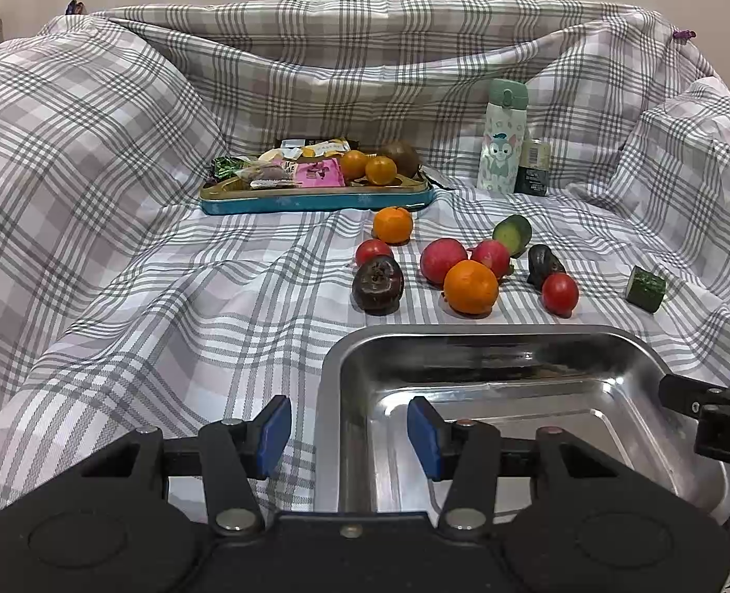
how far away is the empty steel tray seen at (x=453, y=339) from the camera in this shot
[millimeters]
around 250 millimeters
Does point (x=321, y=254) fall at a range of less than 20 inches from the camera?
yes
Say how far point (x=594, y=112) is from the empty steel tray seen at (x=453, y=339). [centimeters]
around 54.1 centimeters
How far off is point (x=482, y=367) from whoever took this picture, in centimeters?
around 25.4 centimeters
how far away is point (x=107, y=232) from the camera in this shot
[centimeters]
around 35.8 centimeters
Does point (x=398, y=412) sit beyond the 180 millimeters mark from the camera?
yes
